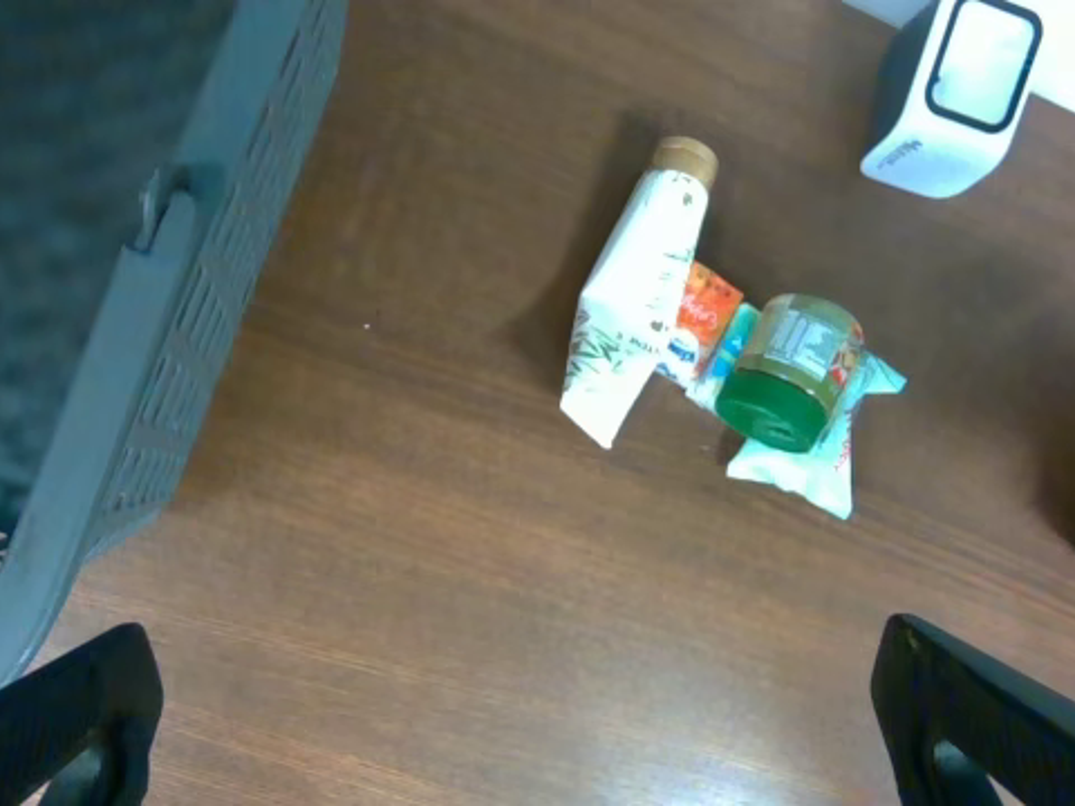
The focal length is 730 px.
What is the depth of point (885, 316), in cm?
55.5
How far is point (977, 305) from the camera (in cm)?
57.5
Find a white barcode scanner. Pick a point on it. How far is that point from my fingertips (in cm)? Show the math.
Where the fingertips would meet: pixel (515, 661), depth ~ 9.5 cm
White barcode scanner: pixel (959, 59), depth ~ 50.7 cm
Forward = object depth - fingertip depth = 50.7 - 9.5 = 41.2 cm
Right of the fingertips ~ 30.9 cm
Down from the fingertips ~ -27.7 cm
Distance = sqrt(forward**2 + right**2 + down**2) = sqrt(41.2**2 + 30.9**2 + (-27.7)**2) = 58.5 cm
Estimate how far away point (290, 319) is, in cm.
46.1
